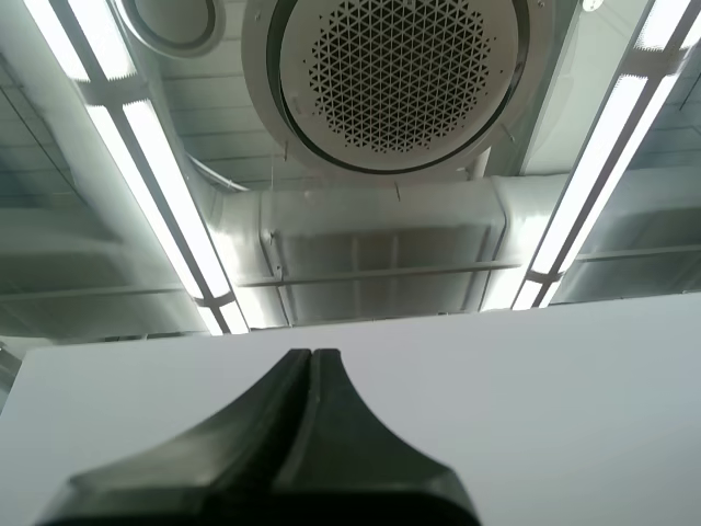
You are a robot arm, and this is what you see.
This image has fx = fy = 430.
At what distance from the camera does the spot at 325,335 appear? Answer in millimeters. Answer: about 665 millimeters
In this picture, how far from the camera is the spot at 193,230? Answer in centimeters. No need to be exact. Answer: about 193 centimeters
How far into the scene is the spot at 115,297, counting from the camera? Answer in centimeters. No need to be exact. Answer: about 265 centimeters
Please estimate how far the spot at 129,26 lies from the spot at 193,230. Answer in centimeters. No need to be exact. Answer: about 89 centimeters
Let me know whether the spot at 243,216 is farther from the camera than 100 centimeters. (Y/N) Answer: Y
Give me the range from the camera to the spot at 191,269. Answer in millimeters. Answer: about 2137 millimeters
